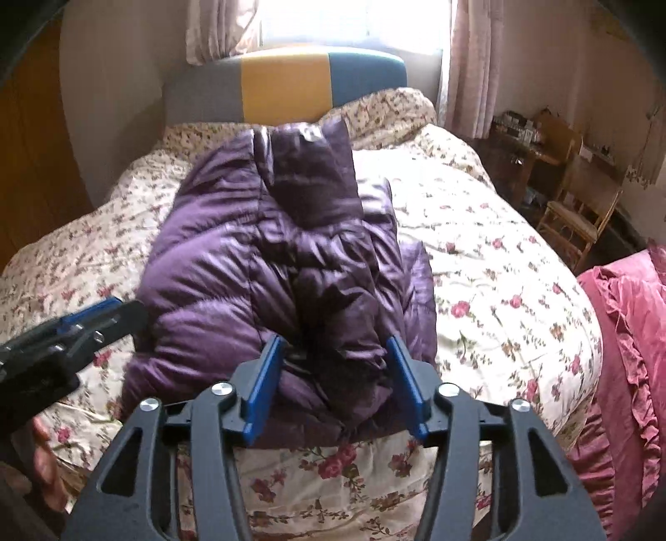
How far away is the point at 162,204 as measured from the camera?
42.0cm

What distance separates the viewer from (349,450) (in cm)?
15.8

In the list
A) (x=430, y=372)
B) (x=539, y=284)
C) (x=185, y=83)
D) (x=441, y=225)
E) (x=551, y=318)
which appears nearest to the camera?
(x=430, y=372)

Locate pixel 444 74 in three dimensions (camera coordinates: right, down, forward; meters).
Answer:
(0.601, -1.098, 0.946)

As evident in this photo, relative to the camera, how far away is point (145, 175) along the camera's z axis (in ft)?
2.071

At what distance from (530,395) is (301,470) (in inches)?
8.67

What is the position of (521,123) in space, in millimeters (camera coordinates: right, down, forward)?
(1340, -1107, 1189)

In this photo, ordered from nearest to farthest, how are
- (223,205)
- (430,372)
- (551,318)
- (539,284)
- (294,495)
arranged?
(430,372) → (294,495) → (223,205) → (551,318) → (539,284)

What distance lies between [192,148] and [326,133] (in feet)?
3.303

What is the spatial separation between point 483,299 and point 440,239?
118 mm

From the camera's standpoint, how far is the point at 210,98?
0.794m

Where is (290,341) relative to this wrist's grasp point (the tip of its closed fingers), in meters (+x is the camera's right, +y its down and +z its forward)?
(-0.025, -0.002, 0.009)

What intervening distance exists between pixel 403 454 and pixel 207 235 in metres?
0.217

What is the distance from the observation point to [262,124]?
2.962ft

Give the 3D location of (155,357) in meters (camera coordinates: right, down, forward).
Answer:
(-0.104, 0.046, 0.118)

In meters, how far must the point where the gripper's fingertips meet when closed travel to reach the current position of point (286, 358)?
0.028

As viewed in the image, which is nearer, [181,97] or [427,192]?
[427,192]

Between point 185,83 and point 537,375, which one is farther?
point 185,83

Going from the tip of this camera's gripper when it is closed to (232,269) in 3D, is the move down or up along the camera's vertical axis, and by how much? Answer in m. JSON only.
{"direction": "up", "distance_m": 0.042}

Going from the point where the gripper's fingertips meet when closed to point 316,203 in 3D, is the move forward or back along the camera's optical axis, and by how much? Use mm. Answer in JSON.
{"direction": "forward", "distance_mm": 43}

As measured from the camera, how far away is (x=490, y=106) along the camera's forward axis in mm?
1018

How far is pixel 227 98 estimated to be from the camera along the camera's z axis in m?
0.811

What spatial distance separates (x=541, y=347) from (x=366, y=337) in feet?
0.788

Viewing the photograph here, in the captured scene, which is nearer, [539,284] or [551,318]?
[551,318]

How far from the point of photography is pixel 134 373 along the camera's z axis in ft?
0.370

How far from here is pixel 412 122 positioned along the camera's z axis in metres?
0.932

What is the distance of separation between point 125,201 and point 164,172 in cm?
31.0
